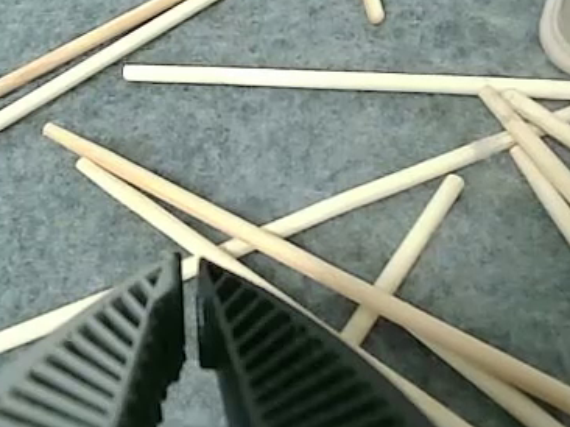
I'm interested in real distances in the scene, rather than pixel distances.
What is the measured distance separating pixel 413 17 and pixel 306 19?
3.3cm

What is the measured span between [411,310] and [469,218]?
0.031 meters

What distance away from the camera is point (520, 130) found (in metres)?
0.191

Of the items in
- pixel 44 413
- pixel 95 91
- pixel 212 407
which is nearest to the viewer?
pixel 44 413

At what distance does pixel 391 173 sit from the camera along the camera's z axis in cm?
19.3

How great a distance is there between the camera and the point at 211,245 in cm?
18.6

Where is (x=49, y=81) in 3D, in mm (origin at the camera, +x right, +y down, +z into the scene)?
(-74, -41, 216)

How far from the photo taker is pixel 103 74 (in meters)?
0.216

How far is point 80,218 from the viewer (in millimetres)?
195

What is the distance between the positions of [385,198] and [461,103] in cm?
3.7

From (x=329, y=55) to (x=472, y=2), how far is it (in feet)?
0.154

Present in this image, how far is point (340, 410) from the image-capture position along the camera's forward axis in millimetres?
93

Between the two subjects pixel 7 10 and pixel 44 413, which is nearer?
pixel 44 413

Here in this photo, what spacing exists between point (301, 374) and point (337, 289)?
79 millimetres

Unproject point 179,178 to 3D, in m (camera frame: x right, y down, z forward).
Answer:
(-0.030, -0.010, 0.198)

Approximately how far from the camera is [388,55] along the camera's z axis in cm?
20.9

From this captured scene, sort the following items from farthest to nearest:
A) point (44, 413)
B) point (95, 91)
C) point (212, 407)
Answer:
point (95, 91) → point (212, 407) → point (44, 413)

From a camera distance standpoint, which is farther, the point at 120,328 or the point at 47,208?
the point at 47,208

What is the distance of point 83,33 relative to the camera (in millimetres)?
224

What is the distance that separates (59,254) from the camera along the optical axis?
0.192 m

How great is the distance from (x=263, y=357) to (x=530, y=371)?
0.280 feet

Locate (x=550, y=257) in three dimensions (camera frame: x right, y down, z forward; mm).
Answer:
(65, 11, 179)

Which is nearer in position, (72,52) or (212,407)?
(212,407)
